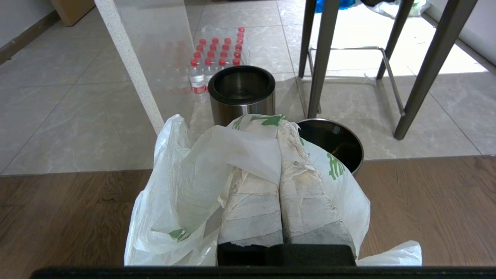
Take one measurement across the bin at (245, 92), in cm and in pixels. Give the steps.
True span ≈ 19.2 cm
Edge pixels: (210, 100), (274, 87)
Span in the image = √((274 − 210)² + (100 − 87)²) = 65 px
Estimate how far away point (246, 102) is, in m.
0.70
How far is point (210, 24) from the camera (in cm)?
184.3
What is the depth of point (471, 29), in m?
1.47
